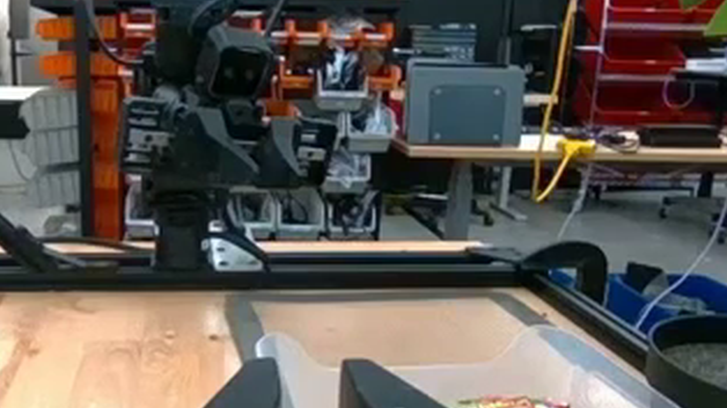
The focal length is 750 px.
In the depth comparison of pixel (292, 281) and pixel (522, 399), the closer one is pixel (522, 399).
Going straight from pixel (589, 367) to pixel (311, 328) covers 270mm.
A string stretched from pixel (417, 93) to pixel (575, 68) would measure 1438mm.
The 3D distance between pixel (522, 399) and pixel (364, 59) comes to 2119mm.
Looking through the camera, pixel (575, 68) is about 3560mm away.
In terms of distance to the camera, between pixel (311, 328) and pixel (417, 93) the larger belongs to pixel (417, 93).
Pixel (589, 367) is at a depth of 463mm.
